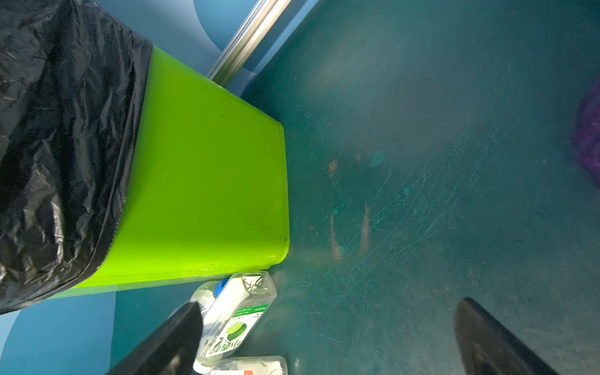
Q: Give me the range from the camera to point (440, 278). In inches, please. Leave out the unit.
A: 9.4
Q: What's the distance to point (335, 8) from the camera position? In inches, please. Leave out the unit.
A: 16.3
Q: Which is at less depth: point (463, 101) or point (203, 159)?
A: point (463, 101)
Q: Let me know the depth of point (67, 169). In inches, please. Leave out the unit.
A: 8.2
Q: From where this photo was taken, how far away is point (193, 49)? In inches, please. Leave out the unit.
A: 18.6
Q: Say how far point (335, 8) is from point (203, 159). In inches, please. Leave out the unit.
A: 12.8
